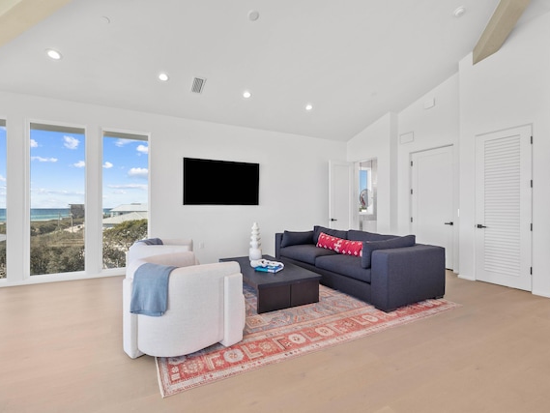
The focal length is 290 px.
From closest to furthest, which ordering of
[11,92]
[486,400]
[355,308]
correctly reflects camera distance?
[486,400], [355,308], [11,92]

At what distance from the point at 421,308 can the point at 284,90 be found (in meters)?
3.72

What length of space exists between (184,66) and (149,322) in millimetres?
3309

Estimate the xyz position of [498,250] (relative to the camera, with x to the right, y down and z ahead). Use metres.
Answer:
(3.18, 0.62, 4.13)

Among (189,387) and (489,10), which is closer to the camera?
(189,387)

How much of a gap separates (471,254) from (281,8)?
4.34m

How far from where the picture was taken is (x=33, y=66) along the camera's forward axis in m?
3.50

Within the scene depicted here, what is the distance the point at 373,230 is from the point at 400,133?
7.41ft

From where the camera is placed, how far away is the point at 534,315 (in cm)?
303

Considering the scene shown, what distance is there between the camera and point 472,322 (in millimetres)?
2848

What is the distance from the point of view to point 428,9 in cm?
352

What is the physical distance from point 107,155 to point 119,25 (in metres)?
2.18

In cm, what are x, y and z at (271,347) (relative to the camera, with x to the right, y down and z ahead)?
(-3, 114, 230)

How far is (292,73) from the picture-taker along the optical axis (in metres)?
4.32

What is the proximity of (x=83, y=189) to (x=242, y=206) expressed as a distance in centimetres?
266

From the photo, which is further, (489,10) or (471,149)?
(471,149)

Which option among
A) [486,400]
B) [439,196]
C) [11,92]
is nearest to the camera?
[486,400]

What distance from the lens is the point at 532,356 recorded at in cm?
223

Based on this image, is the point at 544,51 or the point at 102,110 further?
the point at 102,110

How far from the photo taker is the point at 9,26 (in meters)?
2.65

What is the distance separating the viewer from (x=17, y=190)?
401 cm

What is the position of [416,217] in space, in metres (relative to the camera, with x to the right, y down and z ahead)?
(2.68, 0.20, 5.49)

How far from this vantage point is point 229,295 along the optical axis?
2234 mm
